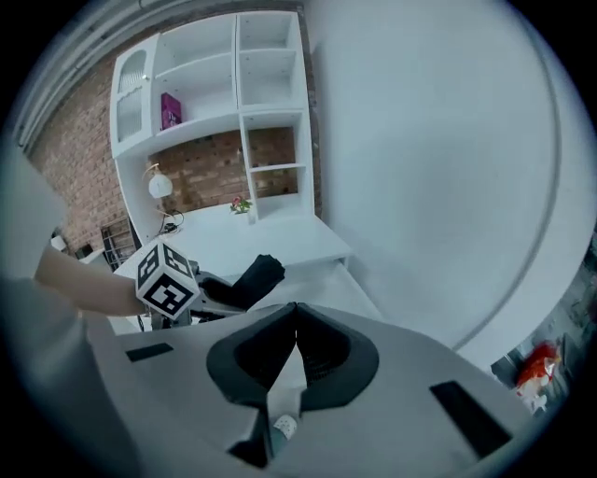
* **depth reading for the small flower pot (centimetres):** 60
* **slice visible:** No.
